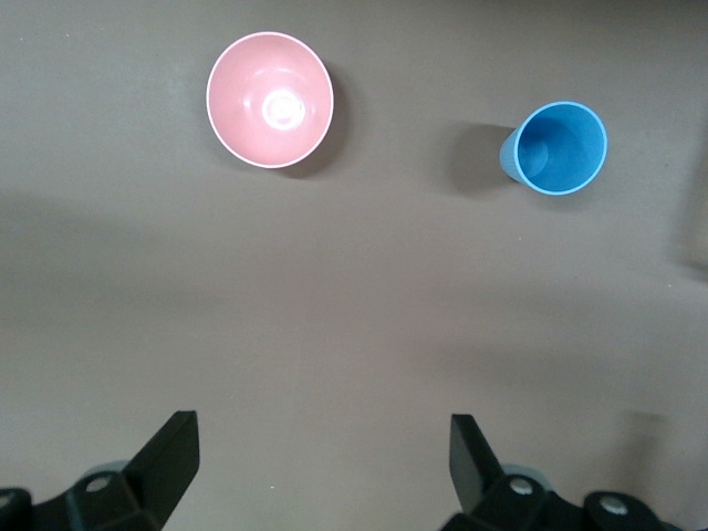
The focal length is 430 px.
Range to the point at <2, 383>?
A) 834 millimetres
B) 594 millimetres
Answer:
B)
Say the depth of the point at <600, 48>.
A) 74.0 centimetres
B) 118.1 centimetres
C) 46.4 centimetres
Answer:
C)
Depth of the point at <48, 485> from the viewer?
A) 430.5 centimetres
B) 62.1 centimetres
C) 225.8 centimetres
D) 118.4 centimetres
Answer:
B)
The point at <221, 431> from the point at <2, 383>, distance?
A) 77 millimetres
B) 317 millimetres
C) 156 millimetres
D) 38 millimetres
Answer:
B)
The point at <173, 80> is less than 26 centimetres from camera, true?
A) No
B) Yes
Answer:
A)
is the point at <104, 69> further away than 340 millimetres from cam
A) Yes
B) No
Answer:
A)
